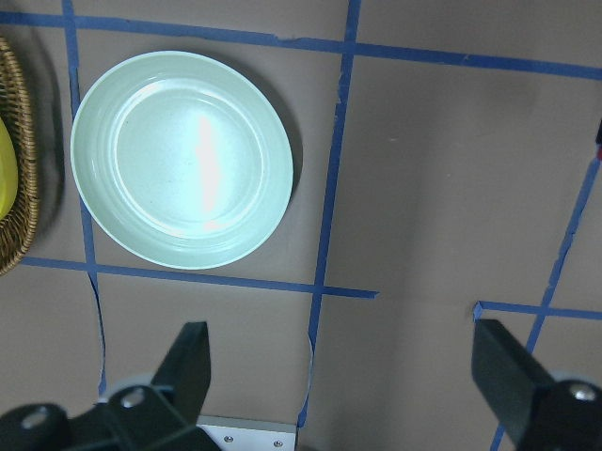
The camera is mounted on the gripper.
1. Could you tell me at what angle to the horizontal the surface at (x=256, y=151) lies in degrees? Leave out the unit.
14
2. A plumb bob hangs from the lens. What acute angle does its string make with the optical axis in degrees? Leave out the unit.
23
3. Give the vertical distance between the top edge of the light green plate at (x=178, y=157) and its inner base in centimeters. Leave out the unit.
1.8
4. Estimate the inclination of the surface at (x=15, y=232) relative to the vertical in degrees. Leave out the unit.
52
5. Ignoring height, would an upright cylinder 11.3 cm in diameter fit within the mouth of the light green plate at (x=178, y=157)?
Yes.
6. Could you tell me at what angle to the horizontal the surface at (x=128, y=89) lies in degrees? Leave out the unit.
26
